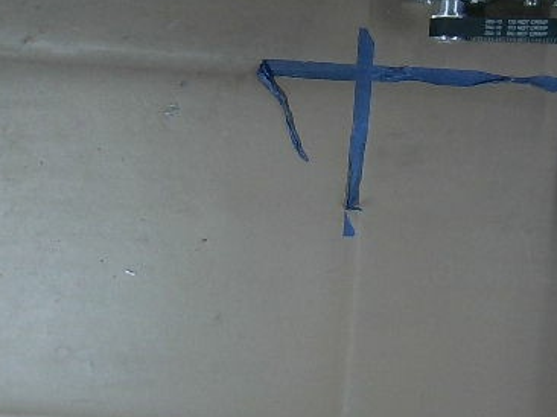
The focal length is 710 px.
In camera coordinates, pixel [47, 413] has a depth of 0.476 meters.
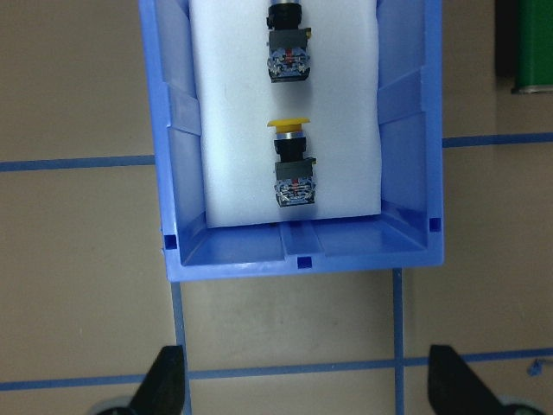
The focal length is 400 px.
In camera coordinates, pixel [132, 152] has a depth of 0.412 meters.
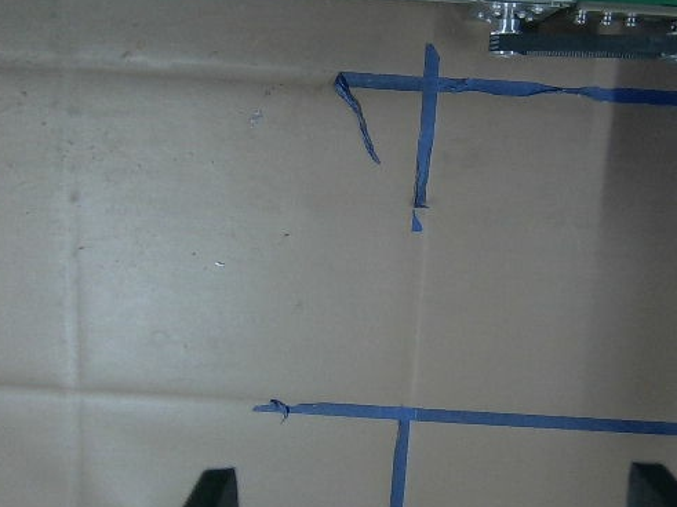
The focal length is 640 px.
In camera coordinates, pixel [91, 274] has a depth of 0.477 meters.
